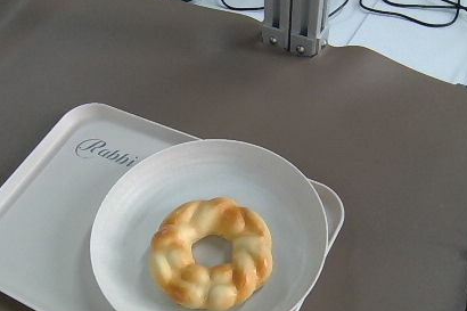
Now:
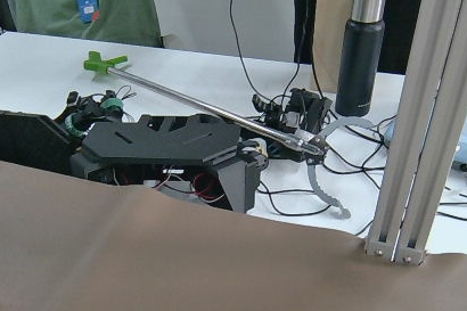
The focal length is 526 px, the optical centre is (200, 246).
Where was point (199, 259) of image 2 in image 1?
[95, 36]
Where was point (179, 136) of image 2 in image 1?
out of view
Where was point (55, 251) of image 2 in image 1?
out of view
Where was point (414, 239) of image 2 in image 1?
[305, 26]
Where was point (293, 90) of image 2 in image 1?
out of view
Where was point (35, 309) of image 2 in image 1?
out of view
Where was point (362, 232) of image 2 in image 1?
hidden
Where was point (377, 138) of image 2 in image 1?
out of view
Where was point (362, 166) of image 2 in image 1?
out of view
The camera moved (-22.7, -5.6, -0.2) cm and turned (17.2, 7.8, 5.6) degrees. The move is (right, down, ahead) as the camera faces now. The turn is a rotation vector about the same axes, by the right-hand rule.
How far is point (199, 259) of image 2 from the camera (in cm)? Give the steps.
Match in image 1: (95, 36)
Lens distortion: small
Corrected for the turn = (95, 36) rotated by (-17.2, -7.8, -5.6) degrees = (15, 214)
Parallax in x = 15 - 199 = -184 px
Pixels from centre = 15 - 200 = -185 px
Depth = (focal length × move right - pixels from centre × move ahead) / parallax = (526 × (-22.7) - (-185) × (-0.2)) / (-184) = (-11940.2 - 37) / (-184) = -11977.2 / (-184) = 65.1 cm
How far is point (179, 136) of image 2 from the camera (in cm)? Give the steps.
Match in image 1: out of view, so can't triangulate
Estimated depth ≈ 82.3 cm
